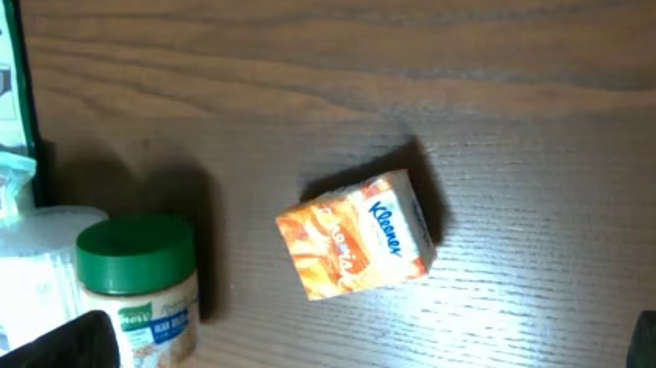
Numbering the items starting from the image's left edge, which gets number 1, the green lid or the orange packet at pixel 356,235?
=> The green lid
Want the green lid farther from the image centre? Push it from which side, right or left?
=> Right
